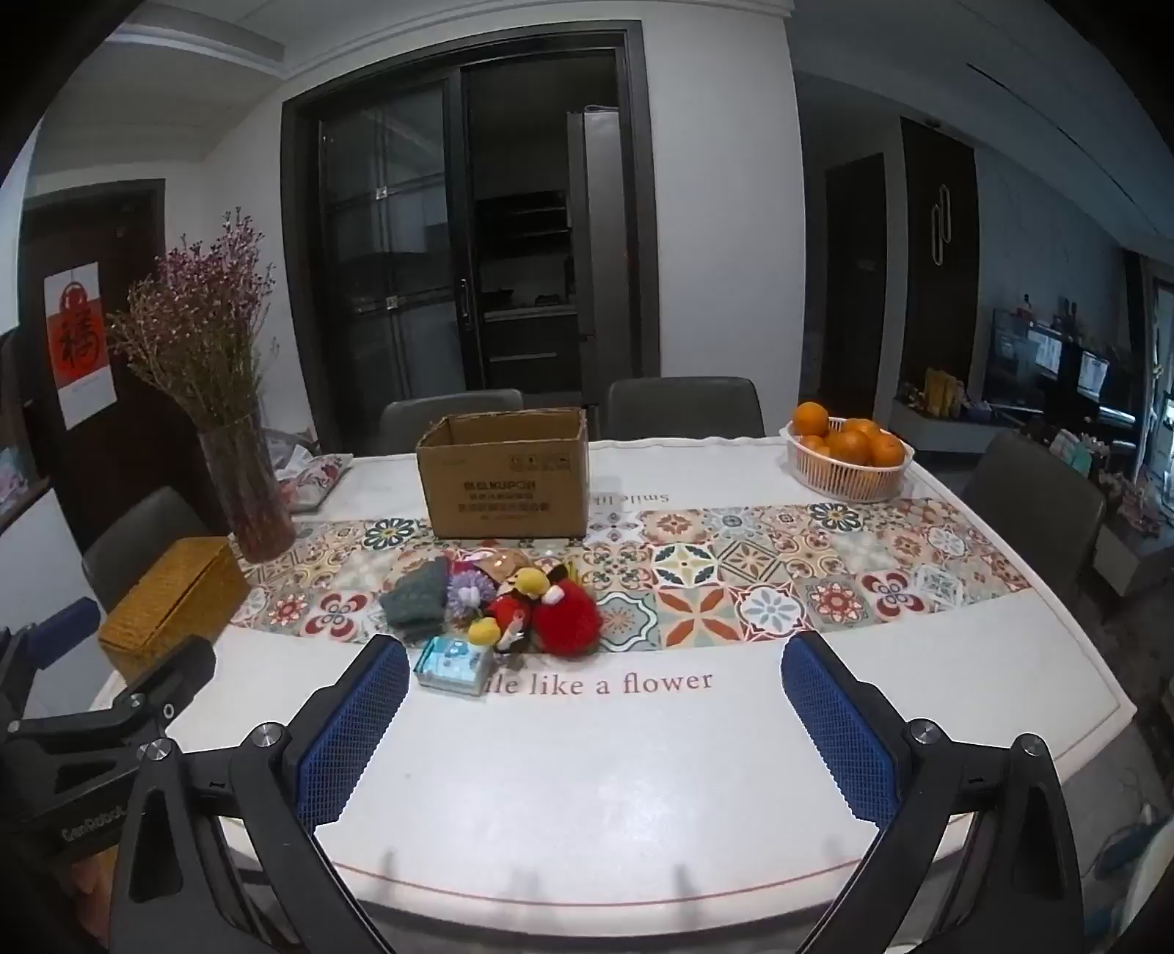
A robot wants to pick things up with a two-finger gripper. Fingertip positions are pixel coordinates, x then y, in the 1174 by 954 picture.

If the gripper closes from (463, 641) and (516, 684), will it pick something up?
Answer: No

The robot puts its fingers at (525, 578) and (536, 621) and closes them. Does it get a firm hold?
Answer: Yes

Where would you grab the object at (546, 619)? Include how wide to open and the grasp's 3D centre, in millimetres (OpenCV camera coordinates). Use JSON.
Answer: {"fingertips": [[484, 607], [536, 651]], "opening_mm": 89, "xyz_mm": [-87, 124, 442]}

